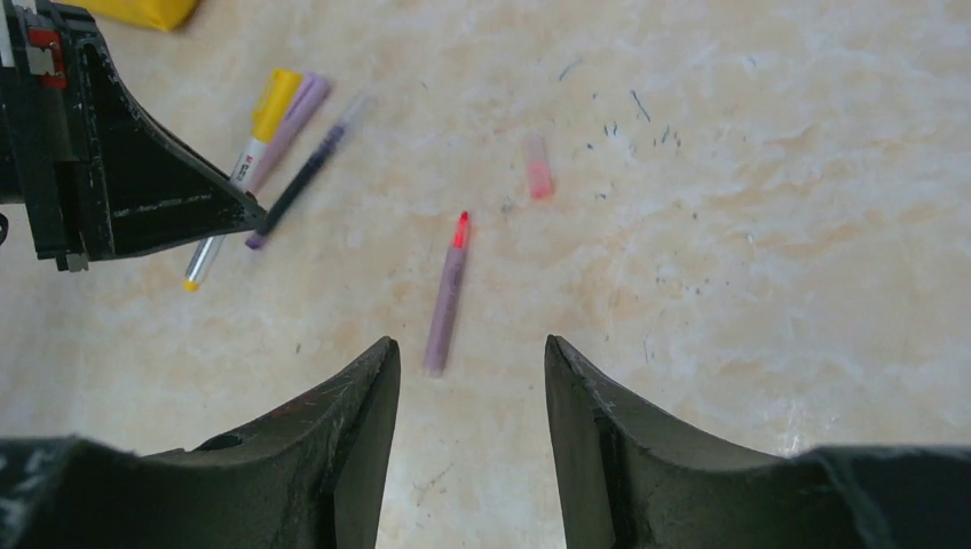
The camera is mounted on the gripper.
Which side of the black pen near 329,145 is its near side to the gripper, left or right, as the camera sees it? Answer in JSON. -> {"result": "right"}
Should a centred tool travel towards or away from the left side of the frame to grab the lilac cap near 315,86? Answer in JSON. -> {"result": "towards"}
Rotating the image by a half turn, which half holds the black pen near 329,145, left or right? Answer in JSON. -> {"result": "right"}
